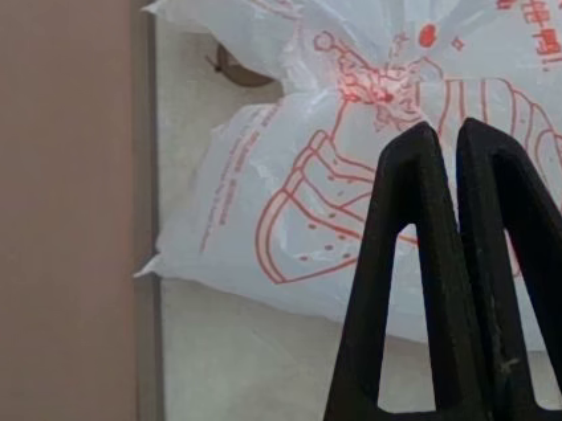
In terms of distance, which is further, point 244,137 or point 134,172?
point 134,172

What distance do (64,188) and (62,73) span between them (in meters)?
0.073

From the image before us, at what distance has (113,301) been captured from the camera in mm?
593

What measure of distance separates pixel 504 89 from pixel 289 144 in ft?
0.532

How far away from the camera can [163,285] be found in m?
0.704

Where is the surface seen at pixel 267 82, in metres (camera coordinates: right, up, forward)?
(-0.010, 0.107, 0.725)

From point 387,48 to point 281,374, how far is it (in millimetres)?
262

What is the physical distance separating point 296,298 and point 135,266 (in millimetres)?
149

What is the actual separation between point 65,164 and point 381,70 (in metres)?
0.213

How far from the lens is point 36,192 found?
50.3 centimetres

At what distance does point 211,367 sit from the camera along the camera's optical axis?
681mm

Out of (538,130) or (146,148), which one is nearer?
(538,130)

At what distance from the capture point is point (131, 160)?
65.2 cm

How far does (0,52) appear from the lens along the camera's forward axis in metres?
0.479

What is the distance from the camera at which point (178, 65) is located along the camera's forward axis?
749 millimetres

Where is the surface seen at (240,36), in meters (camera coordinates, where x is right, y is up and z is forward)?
(-0.026, 0.120, 0.599)

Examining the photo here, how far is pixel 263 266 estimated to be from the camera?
53.4 cm

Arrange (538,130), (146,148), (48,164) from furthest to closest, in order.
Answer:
(146,148)
(538,130)
(48,164)

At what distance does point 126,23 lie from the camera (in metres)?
0.677

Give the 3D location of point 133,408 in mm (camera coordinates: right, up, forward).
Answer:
(-99, -135, 616)

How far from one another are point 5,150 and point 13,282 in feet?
0.228

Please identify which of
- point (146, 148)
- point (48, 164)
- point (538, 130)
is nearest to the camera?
point (48, 164)
